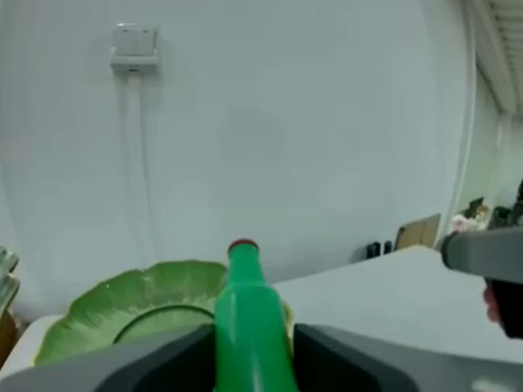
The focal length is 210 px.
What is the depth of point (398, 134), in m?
0.714
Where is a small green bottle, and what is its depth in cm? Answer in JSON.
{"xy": [254, 372], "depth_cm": 7.8}
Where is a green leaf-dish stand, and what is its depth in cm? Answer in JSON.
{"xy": [168, 297], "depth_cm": 21.2}
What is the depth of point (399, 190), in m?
0.831
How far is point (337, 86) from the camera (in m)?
0.523
